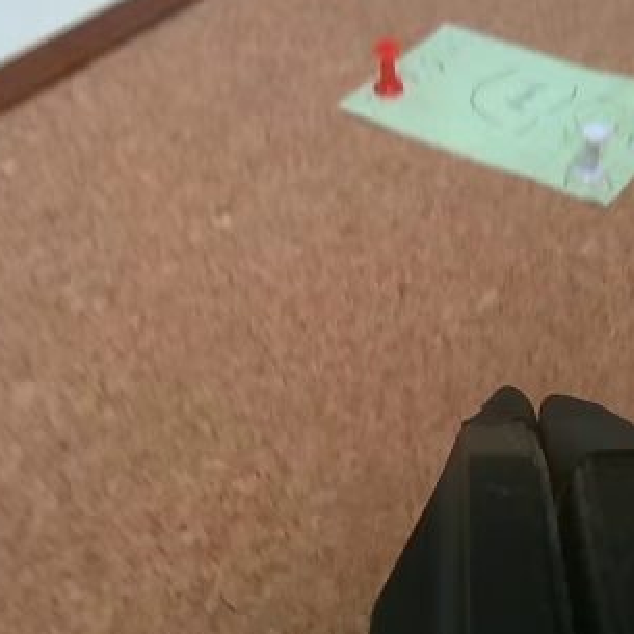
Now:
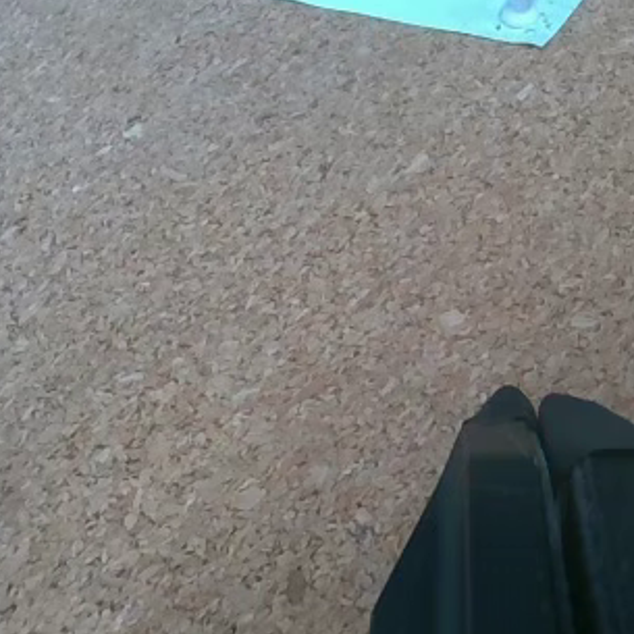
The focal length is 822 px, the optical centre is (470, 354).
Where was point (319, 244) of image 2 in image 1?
[396, 362]
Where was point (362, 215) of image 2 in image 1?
[437, 340]
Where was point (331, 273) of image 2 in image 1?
[406, 392]
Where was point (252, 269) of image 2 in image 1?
[333, 376]
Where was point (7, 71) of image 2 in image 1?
[101, 140]
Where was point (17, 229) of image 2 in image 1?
[108, 300]
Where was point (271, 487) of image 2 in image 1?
[344, 590]
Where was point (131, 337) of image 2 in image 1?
[216, 425]
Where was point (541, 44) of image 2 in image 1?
[604, 204]
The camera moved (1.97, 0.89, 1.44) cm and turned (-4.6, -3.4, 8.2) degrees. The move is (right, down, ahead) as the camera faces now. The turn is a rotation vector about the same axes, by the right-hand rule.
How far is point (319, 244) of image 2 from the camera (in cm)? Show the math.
Match in image 1: (396, 362)
Lens distortion: small
Corrected for the turn = (396, 362) rotated by (4.6, 3.4, -8.2) degrees = (442, 303)
Shift in x = 442 - 319 = 123 px
Pixels from centre = 442 - 470 = -28 px
Depth = (focal length · move right - pixels from centre · move ahead) / shift = (822 · 1.97 - (-28) · 1.44) / 123 = (1619.34 - (-40.32)) / 123 = 1659.66 / 123 = 13.5 cm
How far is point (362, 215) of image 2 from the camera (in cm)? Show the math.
Match in image 1: (437, 340)
Lens distortion: small
Corrected for the turn = (437, 340) rotated by (4.6, 3.4, -8.2) degrees = (479, 275)
Shift in x = 479 - 362 = 117 px
Pixels from centre = 479 - 470 = 9 px
Depth = (focal length · move right - pixels from centre · move ahead) / shift = (822 · 1.97 - 9 · 1.44) / 117 = (1619.34 - 12.96) / 117 = 1606.38 / 117 = 13.7 cm
